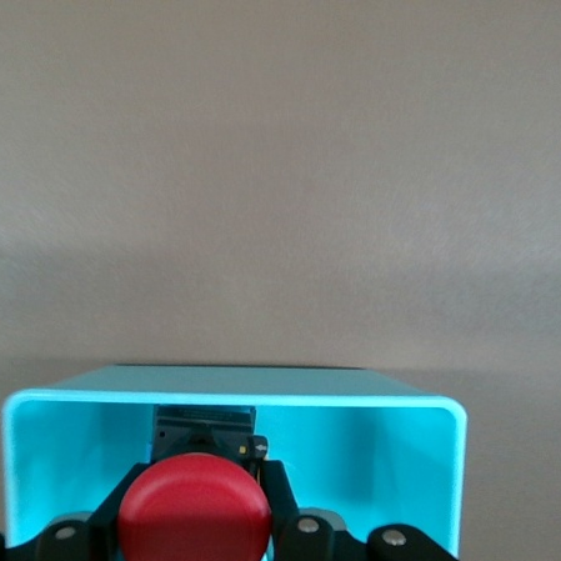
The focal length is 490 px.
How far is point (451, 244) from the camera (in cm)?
21.2
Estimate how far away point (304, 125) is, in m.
0.208
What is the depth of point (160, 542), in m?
0.119
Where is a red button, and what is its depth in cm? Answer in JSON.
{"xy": [193, 524], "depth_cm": 11.8}
